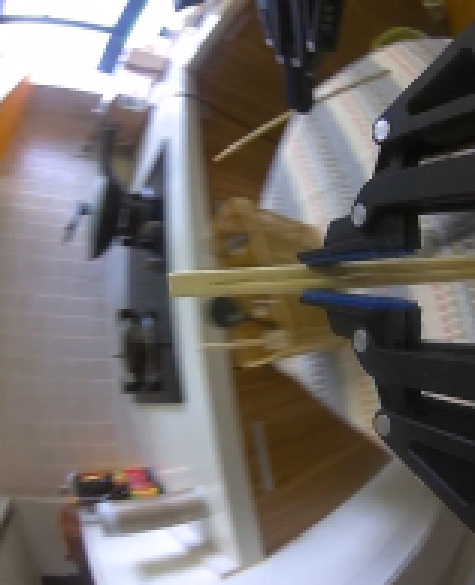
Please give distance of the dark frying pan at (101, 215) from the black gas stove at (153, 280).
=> 0.234 m
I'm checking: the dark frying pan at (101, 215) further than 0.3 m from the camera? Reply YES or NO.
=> YES
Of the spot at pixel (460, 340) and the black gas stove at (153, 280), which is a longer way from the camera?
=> the black gas stove at (153, 280)
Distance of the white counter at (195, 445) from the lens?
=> 0.435 m
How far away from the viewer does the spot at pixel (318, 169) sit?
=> 0.388 m
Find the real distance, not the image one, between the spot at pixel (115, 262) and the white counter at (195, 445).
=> 0.806 m
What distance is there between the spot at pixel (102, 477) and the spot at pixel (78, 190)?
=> 1.126 m
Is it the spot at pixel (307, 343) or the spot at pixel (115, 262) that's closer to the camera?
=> the spot at pixel (307, 343)
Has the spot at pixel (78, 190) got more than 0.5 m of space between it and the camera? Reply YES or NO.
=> YES
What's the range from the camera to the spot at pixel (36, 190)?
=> 0.889 m
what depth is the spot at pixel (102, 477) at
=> 0.595 m
